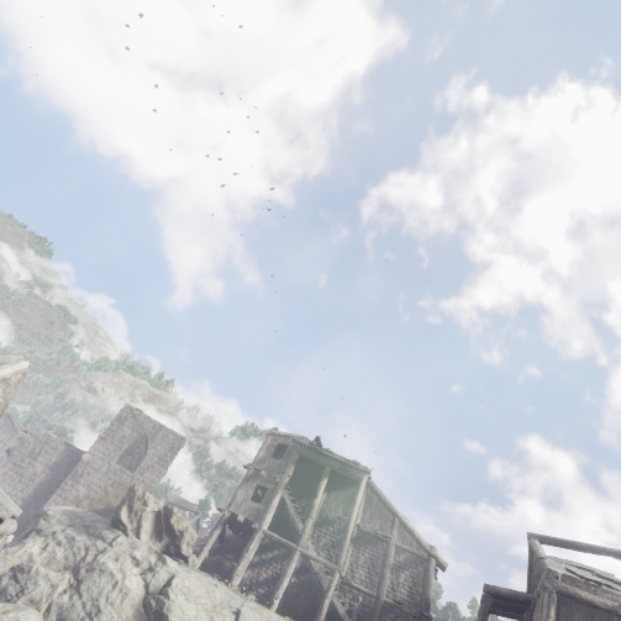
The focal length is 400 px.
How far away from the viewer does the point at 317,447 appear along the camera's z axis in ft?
83.4

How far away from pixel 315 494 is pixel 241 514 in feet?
14.5

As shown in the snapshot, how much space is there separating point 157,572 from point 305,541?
8.31 m

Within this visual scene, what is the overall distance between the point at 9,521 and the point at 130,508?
513 centimetres

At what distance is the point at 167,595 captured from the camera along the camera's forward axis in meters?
15.6

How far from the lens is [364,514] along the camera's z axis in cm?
2491

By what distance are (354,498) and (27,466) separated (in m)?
25.2

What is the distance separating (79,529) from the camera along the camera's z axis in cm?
1899

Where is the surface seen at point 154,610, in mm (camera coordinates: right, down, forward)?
(-5854, 11435, 15204)

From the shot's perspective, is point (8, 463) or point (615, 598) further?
point (8, 463)

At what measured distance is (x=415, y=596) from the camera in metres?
22.0

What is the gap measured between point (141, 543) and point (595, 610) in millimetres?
18856

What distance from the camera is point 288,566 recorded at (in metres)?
21.2

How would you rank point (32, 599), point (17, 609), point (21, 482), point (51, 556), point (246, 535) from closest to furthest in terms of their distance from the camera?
point (17, 609) → point (32, 599) → point (51, 556) → point (246, 535) → point (21, 482)

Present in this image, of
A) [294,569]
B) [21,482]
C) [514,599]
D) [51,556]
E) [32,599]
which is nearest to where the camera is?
[32,599]

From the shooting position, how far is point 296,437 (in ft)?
85.9

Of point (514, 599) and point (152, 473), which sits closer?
point (514, 599)

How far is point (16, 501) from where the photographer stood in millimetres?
29540

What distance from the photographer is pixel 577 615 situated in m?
15.1

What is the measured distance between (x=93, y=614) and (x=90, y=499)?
17328mm

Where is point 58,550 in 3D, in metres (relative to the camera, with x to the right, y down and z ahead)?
(-11.03, 10.62, 17.76)

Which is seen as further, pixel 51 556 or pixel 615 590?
pixel 51 556

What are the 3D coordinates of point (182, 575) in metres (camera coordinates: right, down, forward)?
(-5.33, 11.18, 16.74)
